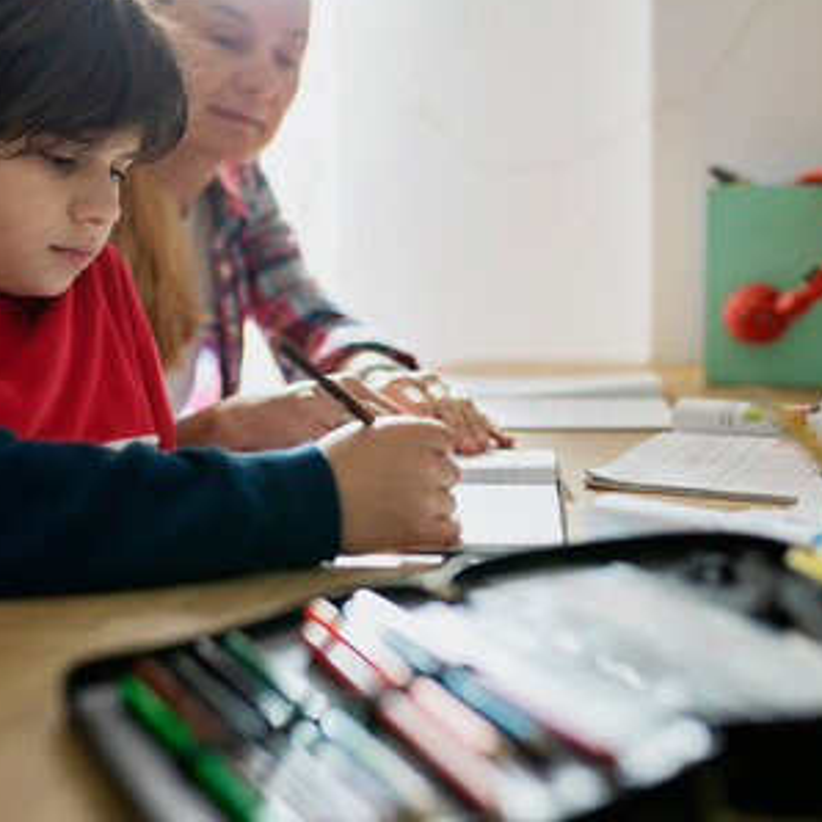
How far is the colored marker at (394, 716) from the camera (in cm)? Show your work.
Opposite edges: (303, 626), (500, 807)
Actual size parallel to the image plane: about 7.7 cm
Apparent size = sqrt((500 - 303)^2 + (807 - 626)^2) = 268 px
Focal length: about 1090 px
Depth = focal length * actual size / apparent size = 1090 * 7.7 / 268 = 31.3 cm
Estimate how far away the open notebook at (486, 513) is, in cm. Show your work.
Opposite edges: (336, 561), (566, 527)
Actual size parallel to the image plane: about 15.3 cm
Apparent size = sqrt((566 - 336)^2 + (561 - 527)^2) = 232 px
Depth = focal length * actual size / apparent size = 1090 * 15.3 / 232 = 71.9 cm
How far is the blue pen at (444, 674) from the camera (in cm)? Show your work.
Opposite edges: (352, 595), (551, 756)
Actual size parallel to the image plane: about 7.5 cm
Apparent size = sqrt((551 - 352)^2 + (756 - 595)^2) = 256 px
Depth = focal length * actual size / apparent size = 1090 * 7.5 / 256 = 31.9 cm
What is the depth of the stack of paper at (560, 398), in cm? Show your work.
Opposite edges: (453, 392), (662, 388)
Actual size parallel to the image plane: about 22.9 cm
Apparent size = sqrt((662 - 453)^2 + (392 - 388)^2) = 209 px
Depth = focal length * actual size / apparent size = 1090 * 22.9 / 209 = 119.4 cm
